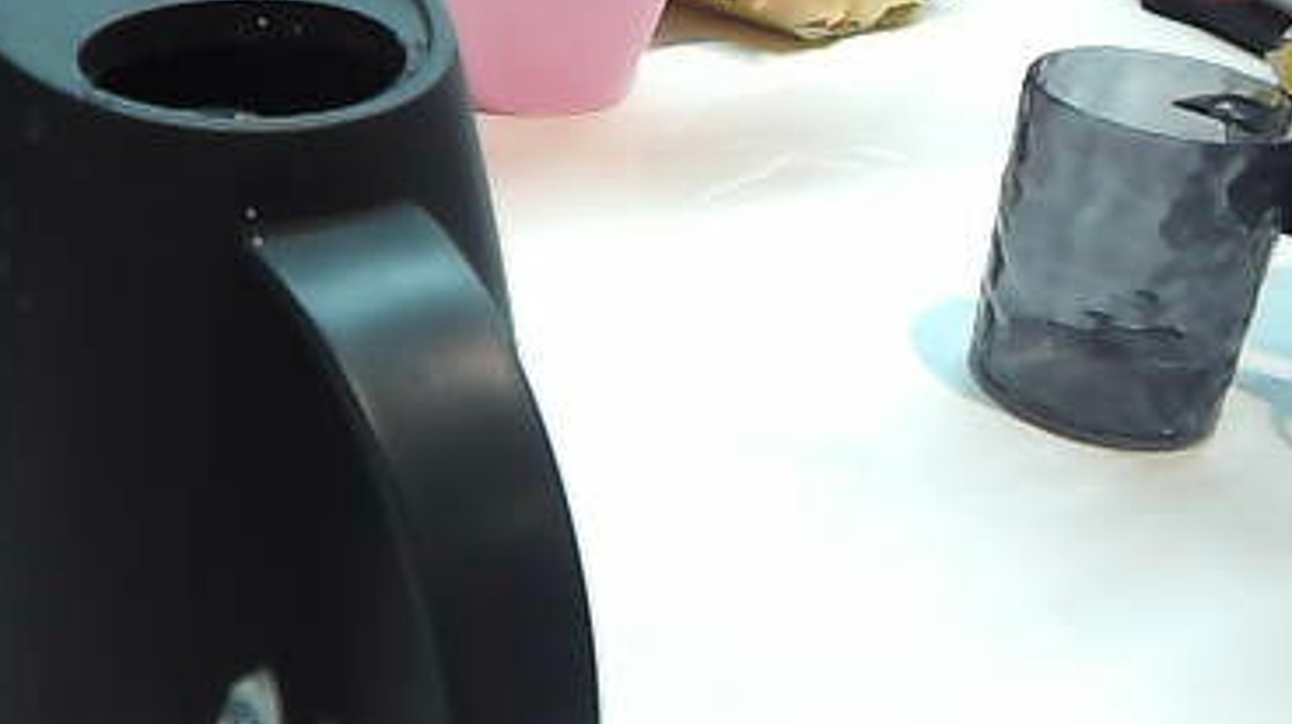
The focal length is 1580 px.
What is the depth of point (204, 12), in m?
0.26
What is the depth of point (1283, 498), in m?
0.45
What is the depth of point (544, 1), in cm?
63.7
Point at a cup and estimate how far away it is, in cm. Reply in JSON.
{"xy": [1153, 169], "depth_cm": 43.6}
